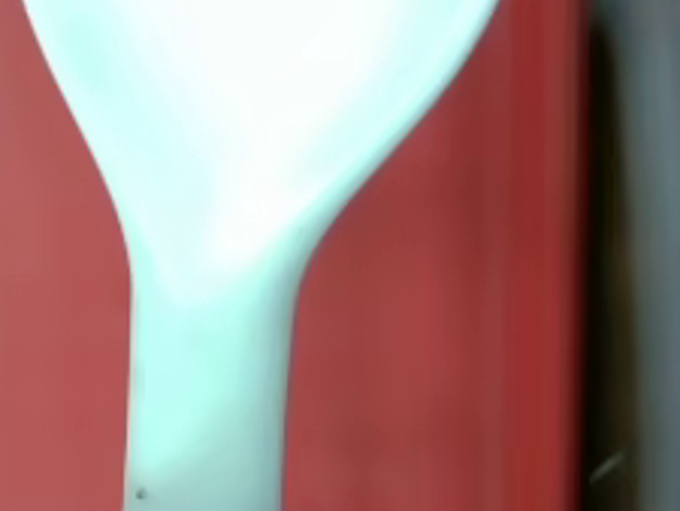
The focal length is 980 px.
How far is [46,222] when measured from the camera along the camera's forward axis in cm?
24.4

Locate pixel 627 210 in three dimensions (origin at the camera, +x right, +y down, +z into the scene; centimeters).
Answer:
(6.5, -1.1, 23.9)

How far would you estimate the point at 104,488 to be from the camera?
250 millimetres

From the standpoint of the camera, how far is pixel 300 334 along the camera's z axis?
0.25m

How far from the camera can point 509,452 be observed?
242mm

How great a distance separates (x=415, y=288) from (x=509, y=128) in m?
0.04

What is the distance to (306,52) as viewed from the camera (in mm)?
93

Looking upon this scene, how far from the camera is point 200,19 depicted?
0.09 meters

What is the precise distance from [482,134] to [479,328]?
0.05 meters

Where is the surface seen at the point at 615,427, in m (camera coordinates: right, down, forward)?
(0.063, 0.040, 0.244)

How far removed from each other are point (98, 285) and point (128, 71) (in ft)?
0.53

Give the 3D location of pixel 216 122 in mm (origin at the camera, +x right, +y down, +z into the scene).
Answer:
(-12, -13, 92)

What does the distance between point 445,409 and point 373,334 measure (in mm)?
25

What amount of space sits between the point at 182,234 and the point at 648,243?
0.17 m

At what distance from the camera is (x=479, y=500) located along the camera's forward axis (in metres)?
0.25

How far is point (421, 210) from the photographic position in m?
0.24

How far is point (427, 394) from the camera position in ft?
0.81

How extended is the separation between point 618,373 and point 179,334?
0.570 ft
